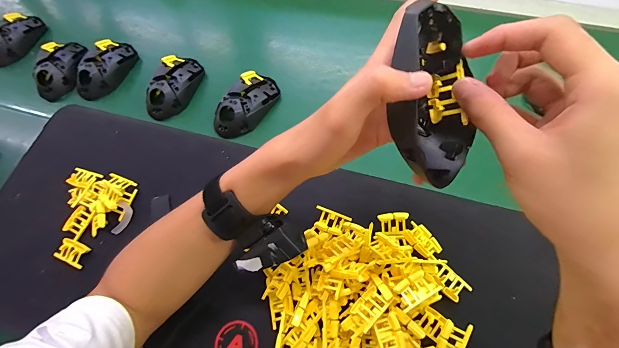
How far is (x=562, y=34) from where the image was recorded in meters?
0.16

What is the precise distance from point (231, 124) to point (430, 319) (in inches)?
13.83

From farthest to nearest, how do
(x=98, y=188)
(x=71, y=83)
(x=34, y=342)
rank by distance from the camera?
(x=71, y=83) → (x=98, y=188) → (x=34, y=342)

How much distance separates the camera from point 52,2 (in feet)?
2.74

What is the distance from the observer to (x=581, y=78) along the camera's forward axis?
0.525 ft

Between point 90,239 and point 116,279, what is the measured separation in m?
0.16

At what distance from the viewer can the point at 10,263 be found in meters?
0.40

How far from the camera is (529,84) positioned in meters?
0.22

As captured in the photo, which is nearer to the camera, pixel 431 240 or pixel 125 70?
pixel 431 240

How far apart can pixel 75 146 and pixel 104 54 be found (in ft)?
0.55

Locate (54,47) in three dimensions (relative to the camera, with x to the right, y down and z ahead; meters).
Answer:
(-0.445, -0.220, 0.533)

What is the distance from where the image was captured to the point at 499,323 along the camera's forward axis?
1.105 feet

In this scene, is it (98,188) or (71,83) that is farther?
(71,83)

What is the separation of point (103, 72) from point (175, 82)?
13.1 cm

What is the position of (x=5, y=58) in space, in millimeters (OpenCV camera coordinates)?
(-538, -204, 543)

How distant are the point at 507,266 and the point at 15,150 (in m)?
0.69

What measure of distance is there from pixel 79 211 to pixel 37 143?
15.9cm

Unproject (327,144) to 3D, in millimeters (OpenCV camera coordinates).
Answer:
(12, -19, 198)

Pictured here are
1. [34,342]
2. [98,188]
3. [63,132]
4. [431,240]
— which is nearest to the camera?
[34,342]

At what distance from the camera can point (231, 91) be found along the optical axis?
0.45 metres

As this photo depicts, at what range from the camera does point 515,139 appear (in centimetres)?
17.7

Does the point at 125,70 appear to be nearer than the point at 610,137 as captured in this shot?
No

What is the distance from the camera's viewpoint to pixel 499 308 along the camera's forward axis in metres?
0.34
